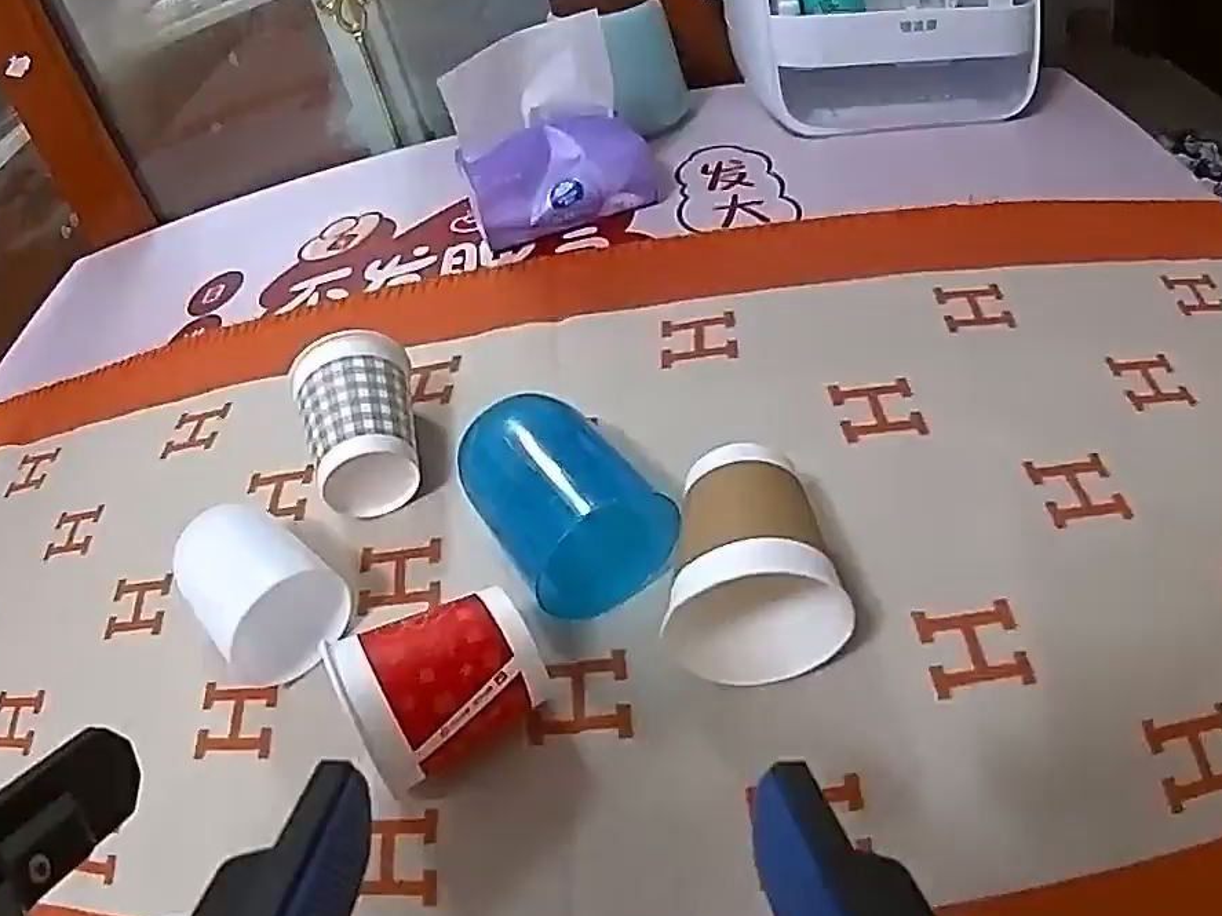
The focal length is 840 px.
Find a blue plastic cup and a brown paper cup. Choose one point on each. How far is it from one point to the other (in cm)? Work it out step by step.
Blue plastic cup: pixel (569, 508), depth ≈ 34.4 cm
Brown paper cup: pixel (761, 608), depth ≈ 36.1 cm
Offset across the image ≈ 9.4 cm
Depth offset = 36.1 - 34.4 = 1.7 cm
Straight-line distance = √(offset across the image² + depth offset²) = √(9.4² + 1.7²) = 9.6 cm
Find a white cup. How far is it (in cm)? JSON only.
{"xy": [255, 588], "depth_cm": 36.2}
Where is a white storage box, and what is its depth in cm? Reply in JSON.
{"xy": [898, 61], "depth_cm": 53.4}
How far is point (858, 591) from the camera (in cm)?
35.9
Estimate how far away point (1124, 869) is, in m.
0.254
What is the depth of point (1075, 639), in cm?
31.6
